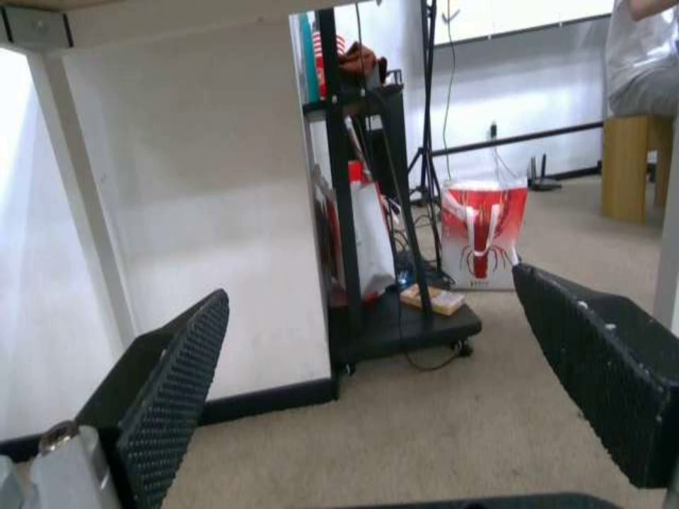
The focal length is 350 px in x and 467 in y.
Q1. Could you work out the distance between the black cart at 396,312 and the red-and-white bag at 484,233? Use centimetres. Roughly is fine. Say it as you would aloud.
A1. Forty-three centimetres.

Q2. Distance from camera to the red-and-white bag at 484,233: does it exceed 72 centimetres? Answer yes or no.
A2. Yes.

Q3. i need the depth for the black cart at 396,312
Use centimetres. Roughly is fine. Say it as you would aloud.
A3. One hundred seven centimetres.

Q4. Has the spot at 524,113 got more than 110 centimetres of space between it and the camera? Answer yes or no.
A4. Yes.

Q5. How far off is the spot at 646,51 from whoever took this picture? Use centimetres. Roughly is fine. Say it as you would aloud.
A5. One hundred sixty-four centimetres.

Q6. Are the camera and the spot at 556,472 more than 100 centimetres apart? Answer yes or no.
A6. No.

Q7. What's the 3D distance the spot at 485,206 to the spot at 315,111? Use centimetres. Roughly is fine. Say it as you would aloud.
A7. Sixty-nine centimetres.

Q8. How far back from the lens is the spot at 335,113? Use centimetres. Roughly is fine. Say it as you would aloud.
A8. Eighty-eight centimetres.

